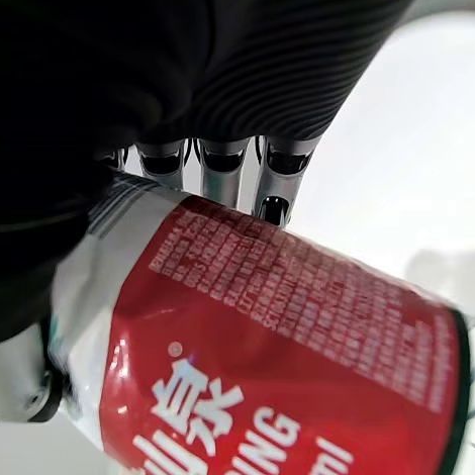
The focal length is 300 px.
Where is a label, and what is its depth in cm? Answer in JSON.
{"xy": [267, 356], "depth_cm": 6.5}
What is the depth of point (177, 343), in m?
0.069
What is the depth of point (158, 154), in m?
0.125
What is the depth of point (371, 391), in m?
0.062
